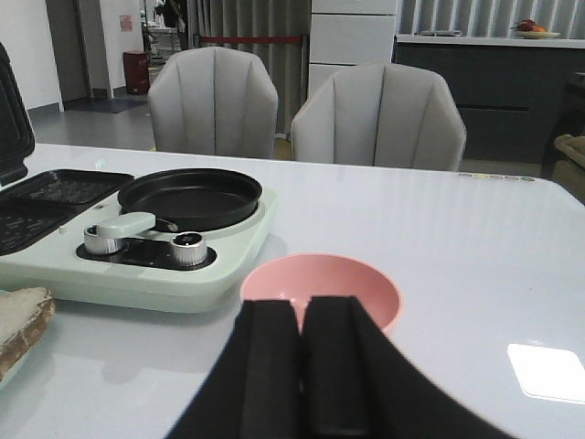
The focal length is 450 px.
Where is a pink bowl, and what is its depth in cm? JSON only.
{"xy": [293, 278], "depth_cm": 42.3}
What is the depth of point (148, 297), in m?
0.394
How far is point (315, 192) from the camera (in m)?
0.758
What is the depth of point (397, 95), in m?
1.300
